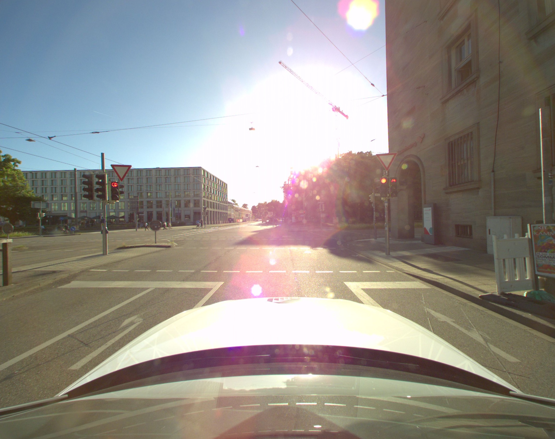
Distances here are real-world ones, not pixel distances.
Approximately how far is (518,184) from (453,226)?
2.91m

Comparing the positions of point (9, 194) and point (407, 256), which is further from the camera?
point (9, 194)

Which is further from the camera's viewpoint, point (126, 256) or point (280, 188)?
point (280, 188)

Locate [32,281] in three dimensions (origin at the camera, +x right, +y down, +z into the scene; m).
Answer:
(-5.98, 1.51, 4.99)

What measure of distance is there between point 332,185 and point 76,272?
41.9m

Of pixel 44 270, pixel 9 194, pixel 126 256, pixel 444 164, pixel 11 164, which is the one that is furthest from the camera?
pixel 11 164

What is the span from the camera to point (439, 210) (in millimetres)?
9941

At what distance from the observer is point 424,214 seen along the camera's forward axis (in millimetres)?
10446

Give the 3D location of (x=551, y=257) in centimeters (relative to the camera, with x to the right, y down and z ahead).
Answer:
(446, 63, 343)

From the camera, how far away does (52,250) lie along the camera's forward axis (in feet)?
38.4

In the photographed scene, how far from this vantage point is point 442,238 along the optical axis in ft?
32.1

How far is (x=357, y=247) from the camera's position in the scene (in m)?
11.1

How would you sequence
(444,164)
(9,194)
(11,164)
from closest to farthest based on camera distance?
1. (444,164)
2. (9,194)
3. (11,164)

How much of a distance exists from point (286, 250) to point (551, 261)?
8117 mm

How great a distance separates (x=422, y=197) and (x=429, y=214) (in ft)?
4.44

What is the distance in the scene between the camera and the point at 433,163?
1027cm

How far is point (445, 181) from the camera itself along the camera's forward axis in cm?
950

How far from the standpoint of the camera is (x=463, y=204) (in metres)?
8.61

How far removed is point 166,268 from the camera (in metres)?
6.74

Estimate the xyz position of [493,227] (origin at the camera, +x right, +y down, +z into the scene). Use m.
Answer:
(7.17, 0.30, 7.02)

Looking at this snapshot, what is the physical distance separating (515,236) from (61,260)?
1373 cm

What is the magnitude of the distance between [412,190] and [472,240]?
6.17m

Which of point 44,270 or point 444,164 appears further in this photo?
point 444,164
